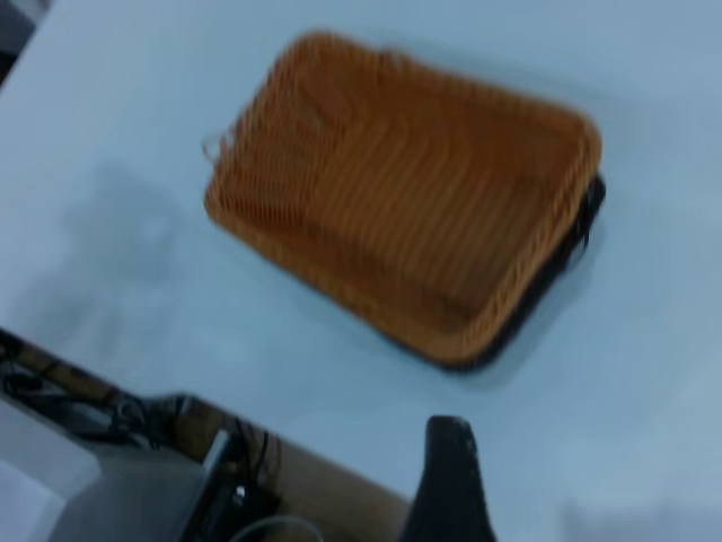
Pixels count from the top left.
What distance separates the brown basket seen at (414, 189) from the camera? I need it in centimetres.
65.7 cm
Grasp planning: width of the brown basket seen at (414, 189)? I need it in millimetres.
213 mm
